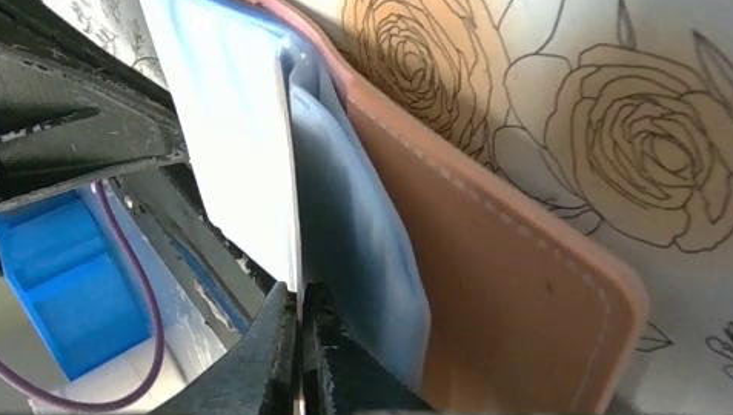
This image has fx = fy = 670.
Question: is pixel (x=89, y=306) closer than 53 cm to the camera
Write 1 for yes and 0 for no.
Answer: 0

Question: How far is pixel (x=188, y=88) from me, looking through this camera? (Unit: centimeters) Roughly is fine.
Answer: Around 19 cm.

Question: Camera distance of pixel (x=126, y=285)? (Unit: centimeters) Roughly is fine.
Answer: Around 78 cm.

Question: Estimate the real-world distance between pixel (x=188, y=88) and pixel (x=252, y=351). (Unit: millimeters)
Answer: Around 110 mm.

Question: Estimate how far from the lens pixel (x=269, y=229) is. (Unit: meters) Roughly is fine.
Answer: Around 0.19 m.

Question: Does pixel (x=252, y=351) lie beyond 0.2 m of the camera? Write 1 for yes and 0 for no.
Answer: 0

